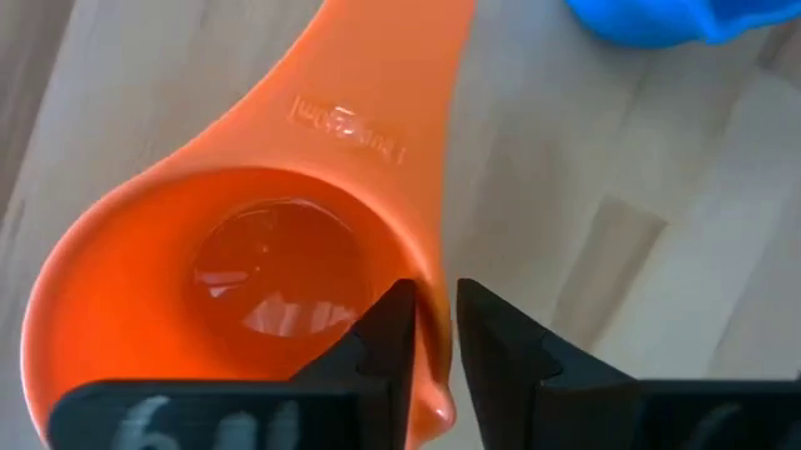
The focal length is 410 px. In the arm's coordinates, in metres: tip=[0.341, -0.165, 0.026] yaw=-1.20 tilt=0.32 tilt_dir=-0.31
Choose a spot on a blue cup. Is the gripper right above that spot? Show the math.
Blue cup: at (652, 24)
Spot straight below the gripper: (411, 271)
Gap right in the image: about 0.063 m
Gap up in the image: about 0.077 m
Image right, in the arm's axes = (cos(yaw), sin(yaw)) = (cos(-1.20), sin(-1.20)) = (0.362, -0.932)
Image up, in the arm's axes = (-sin(yaw), cos(yaw)) = (0.932, 0.362)
Move = gap right * image right + gap up * image up = 0.063 * (0.362, -0.932) + 0.077 * (0.932, 0.362) = (0.095, -0.031) m
Target = tip + move = (0.341, -0.165) + (0.095, -0.031) = (0.436, -0.196) m
Distance to move = sqrt(0.095^2 + (-0.031)^2) = 0.100 m
Lined up (within 0.02 m)? 0.100 >= 0.02, so no
